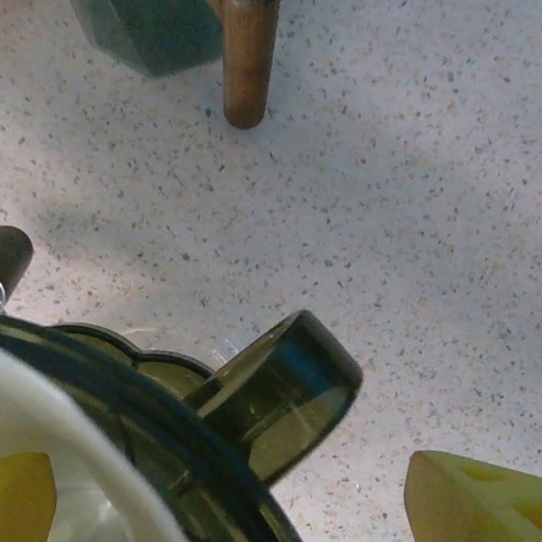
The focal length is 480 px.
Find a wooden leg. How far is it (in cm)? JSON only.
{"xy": [248, 18], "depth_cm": 15.6}
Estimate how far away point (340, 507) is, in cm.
23.5
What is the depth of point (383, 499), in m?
0.235
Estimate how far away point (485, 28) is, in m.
0.241
